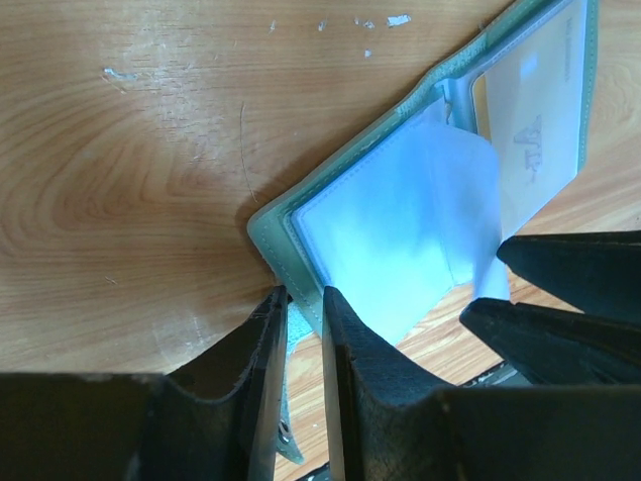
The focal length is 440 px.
From the end effector fingertips to the card holder located at 448,81 it is 8.4 cm.
